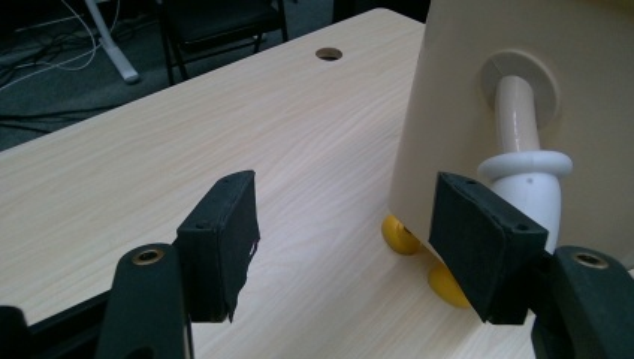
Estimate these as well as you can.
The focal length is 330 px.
Which is farther away in this picture, the bin wall at (449, 90) or the spot at pixel (311, 240)?
=> The spot at pixel (311, 240) is further away.
How far do you reckon the spot at pixel (265, 186) is from the bin wall at (449, 90)? No need to be exact.
=> approx 26 centimeters
Is the spot at pixel (165, 302) in front of the spot at pixel (265, 186), as seen from the camera? True or false?
=> True.
Give the 3D distance separating the spot at pixel (521, 310) and the spot at pixel (323, 264). No need to be exact.
=> They're about 26 centimeters apart.
Between the spot at pixel (165, 302) and the spot at pixel (350, 331), how far is it? No need to be exact.
=> The distance is about 26 centimeters.
does the camera sit more than 70 centimeters from the spot at pixel (323, 264)
True or false?
=> False.
